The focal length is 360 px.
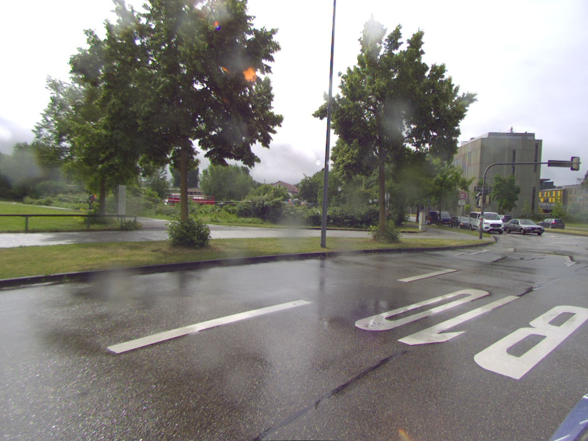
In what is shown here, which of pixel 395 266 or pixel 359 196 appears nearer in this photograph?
pixel 395 266

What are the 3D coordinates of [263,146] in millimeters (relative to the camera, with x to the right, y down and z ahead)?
(-1230, -2886, 14743)

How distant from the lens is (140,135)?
35.8ft

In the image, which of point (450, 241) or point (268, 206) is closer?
point (450, 241)

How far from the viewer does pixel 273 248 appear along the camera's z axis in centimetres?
1302

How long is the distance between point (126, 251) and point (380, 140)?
12.5m

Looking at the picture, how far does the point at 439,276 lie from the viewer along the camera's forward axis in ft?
28.7

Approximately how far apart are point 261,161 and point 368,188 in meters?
21.8

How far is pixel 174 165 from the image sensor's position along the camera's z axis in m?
13.5

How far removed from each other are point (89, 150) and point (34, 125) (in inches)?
413

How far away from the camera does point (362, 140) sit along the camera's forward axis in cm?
1683

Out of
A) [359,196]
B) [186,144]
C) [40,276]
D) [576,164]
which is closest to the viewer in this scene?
[40,276]

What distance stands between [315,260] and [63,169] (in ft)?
48.7

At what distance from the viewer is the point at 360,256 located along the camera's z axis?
1234 cm

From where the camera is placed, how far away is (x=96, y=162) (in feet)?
33.8

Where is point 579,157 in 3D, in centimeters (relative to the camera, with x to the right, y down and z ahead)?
(2080, -441, 2604)

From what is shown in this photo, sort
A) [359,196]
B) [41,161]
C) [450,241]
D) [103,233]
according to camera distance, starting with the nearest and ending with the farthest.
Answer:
[103,233], [41,161], [450,241], [359,196]

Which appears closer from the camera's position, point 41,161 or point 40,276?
point 40,276

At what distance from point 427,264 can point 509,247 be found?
10162 millimetres

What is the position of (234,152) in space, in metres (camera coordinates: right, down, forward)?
(-2.17, -2.41, 13.38)

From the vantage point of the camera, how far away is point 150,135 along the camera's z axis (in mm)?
11019

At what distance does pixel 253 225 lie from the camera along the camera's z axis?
23.4 metres

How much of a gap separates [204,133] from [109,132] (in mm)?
2723
